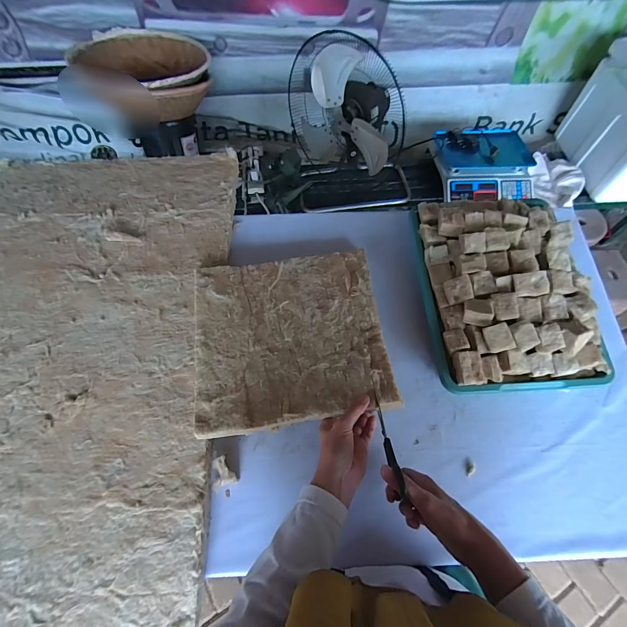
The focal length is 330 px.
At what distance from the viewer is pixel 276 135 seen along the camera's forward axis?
1.422 m

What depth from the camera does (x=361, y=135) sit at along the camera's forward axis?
985 mm

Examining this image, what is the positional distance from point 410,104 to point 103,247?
1.256 metres

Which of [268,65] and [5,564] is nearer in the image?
[5,564]

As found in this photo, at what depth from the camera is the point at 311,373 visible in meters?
0.482

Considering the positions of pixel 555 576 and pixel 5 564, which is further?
pixel 555 576

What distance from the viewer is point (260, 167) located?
1218 millimetres

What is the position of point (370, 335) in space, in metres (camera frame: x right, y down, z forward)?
(0.090, 0.034, 0.515)

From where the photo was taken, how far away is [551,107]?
137.9cm

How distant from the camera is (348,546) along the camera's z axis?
429 millimetres

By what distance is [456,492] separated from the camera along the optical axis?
470 millimetres

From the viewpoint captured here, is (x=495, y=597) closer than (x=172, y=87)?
Yes

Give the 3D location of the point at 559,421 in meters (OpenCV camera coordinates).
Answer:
(0.389, 0.171, 0.506)

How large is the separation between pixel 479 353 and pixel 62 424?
2.051ft

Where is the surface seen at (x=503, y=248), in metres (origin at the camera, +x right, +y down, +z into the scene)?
(0.303, -0.104, 0.518)

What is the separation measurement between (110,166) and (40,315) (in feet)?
1.159

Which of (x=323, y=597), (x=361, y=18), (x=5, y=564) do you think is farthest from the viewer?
(x=361, y=18)

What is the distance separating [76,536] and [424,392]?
1.723ft

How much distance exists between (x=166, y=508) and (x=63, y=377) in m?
0.261

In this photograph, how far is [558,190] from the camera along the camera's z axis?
1169mm

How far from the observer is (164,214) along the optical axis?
64.3 cm

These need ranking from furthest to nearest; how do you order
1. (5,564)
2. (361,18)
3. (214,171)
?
(361,18) > (214,171) > (5,564)

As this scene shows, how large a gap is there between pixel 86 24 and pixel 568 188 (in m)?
1.799
